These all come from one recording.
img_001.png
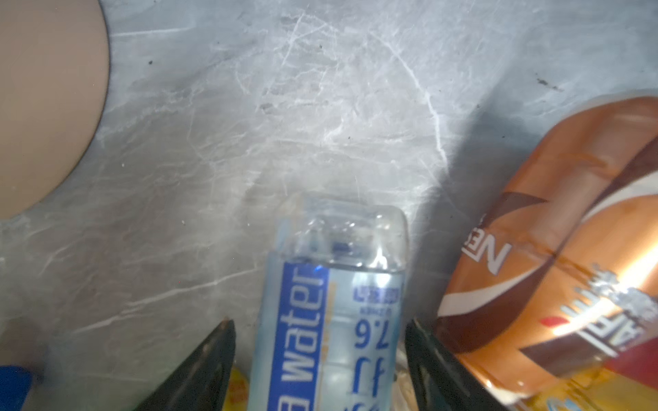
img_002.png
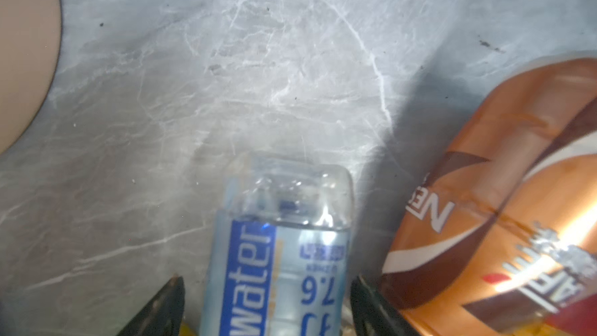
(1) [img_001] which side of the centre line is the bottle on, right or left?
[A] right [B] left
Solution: [A] right
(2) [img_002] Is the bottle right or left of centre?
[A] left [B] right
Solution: [B] right
